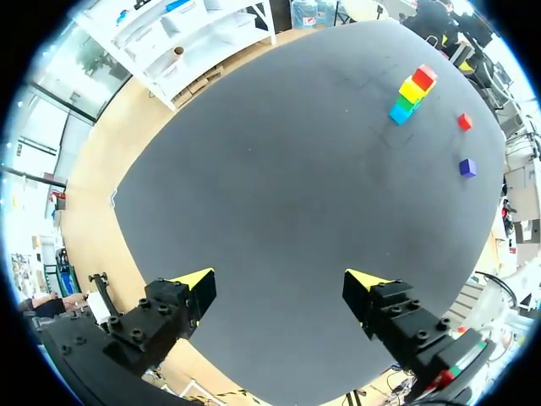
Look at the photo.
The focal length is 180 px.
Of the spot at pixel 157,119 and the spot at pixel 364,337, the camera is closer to the spot at pixel 364,337.
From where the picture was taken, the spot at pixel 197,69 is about ninety-nine centimetres away.
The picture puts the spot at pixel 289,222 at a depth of twenty-five centimetres.
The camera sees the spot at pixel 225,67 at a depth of one hundred sixteen centimetres.
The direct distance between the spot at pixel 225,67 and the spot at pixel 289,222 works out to one hundred sixty-two centimetres.
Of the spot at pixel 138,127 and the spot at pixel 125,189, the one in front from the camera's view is the spot at pixel 125,189.
